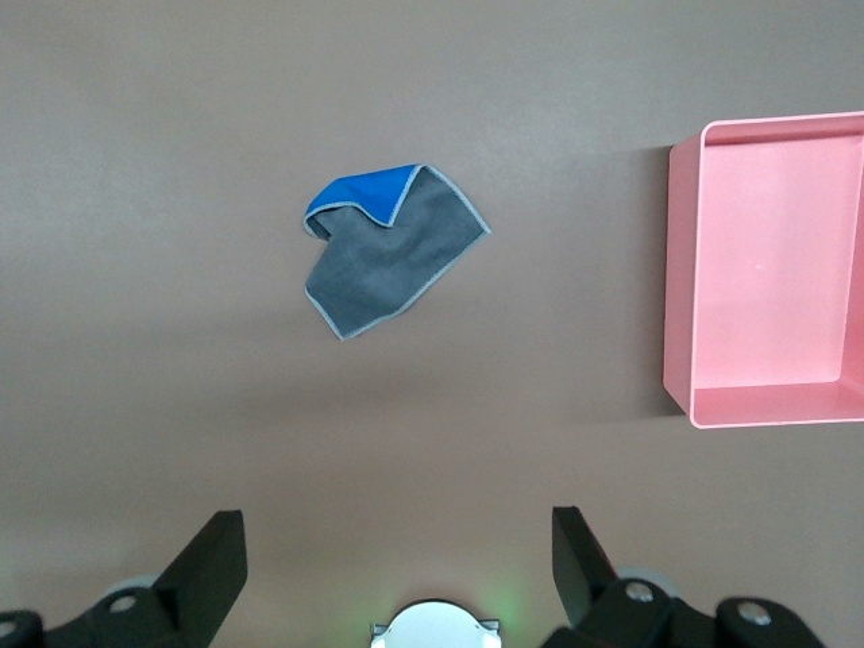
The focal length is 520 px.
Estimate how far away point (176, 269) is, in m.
0.660
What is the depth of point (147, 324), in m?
0.677
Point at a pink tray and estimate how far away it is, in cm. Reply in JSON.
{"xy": [766, 201], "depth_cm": 61.0}
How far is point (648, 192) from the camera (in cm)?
61.6
